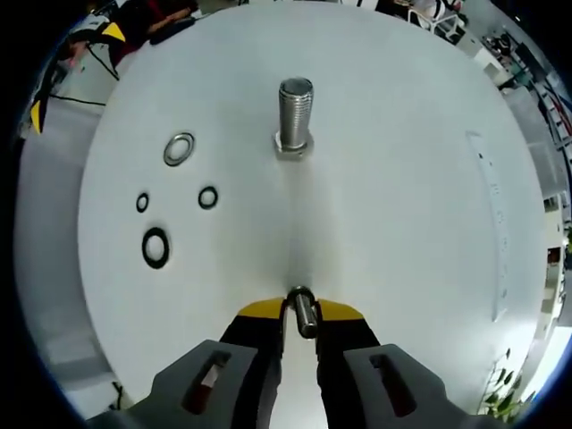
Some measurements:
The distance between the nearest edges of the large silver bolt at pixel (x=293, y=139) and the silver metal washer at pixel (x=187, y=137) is 7.5 centimeters.
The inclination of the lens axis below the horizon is 80°.
